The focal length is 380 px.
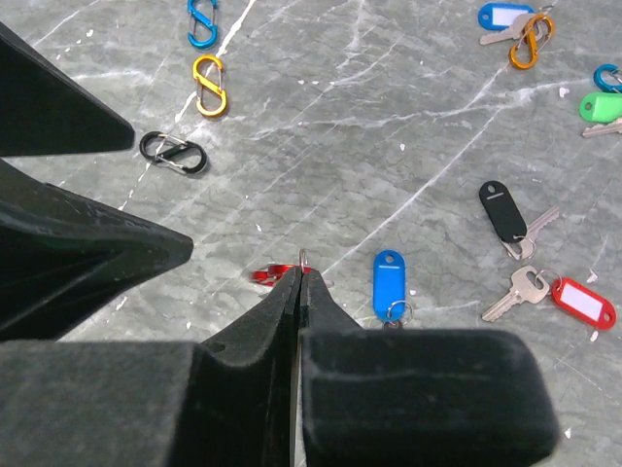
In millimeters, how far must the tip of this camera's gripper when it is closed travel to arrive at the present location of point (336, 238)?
123

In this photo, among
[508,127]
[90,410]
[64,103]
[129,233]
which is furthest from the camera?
[508,127]

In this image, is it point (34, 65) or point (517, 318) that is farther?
point (517, 318)

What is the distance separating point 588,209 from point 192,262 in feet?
0.95

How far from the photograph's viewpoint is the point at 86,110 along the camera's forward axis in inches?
6.23

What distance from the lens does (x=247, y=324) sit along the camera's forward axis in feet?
0.30

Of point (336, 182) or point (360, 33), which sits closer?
point (336, 182)

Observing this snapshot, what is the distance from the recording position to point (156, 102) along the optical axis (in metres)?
0.29

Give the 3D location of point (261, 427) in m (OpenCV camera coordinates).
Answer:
(-0.009, 0.031, 0.060)

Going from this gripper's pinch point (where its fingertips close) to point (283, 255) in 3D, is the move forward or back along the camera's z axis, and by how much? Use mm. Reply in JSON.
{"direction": "forward", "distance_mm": 118}

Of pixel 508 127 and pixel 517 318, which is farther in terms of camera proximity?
pixel 508 127

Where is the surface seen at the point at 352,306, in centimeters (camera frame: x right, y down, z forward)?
(2.3, 5.2, 26.1)

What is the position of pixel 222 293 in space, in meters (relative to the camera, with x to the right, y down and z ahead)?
(-0.066, 0.043, 0.261)

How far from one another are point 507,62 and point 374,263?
19.9 cm

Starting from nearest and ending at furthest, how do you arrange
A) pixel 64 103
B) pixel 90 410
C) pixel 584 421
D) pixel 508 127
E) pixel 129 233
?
1. pixel 90 410
2. pixel 129 233
3. pixel 64 103
4. pixel 584 421
5. pixel 508 127

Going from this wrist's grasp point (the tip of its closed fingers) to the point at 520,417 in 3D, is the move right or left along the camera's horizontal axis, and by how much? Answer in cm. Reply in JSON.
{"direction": "right", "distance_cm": 1.9}

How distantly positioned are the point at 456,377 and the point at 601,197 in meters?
0.33

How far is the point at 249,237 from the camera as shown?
0.885 ft

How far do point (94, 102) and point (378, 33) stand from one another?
0.23m

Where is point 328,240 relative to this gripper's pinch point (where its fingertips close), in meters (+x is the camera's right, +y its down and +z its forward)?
(0.010, -0.010, 0.121)

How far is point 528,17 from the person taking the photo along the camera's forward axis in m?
0.31

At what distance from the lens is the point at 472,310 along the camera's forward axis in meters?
0.26

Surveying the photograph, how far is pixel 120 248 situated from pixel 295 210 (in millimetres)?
162

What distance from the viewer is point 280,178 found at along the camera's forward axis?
0.918ft

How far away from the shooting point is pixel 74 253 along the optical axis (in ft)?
0.36

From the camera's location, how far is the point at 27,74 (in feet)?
0.44

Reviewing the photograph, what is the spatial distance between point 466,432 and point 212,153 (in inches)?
10.98
